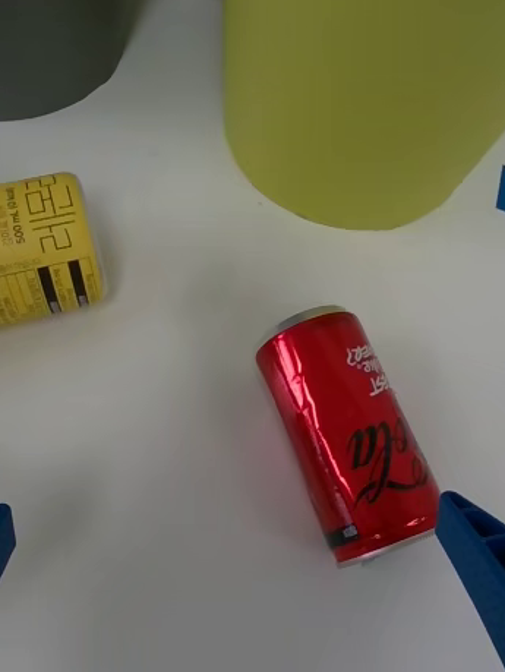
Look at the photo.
For this photo, is pixel x=384, y=196 or pixel x=431, y=68 closer to the camera?
pixel x=431, y=68
From this vantage point, how far off is the red can at x=349, y=434? Roughly is fine.
about 23cm
Estimate the camera's range to pixel x=281, y=97. Roughly is fine.
about 27cm
